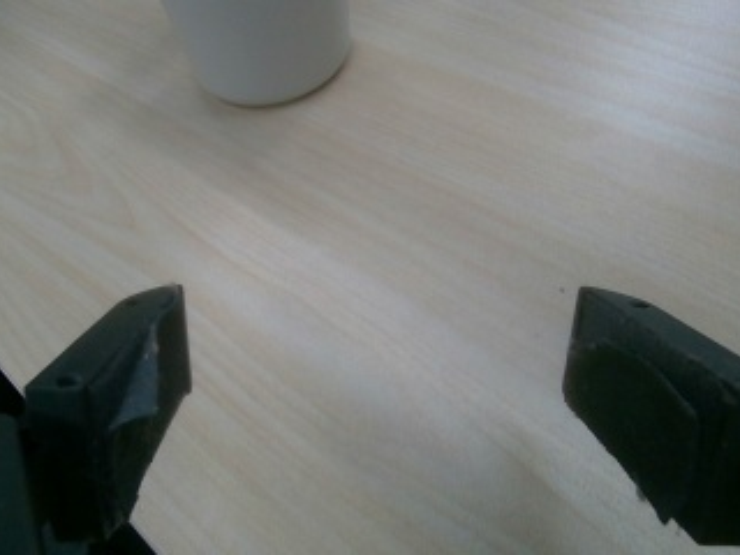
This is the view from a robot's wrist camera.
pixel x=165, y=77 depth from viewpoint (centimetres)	22.2
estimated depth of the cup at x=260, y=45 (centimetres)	17.9
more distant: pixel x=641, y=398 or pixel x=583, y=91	pixel x=583, y=91
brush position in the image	Not in this picture
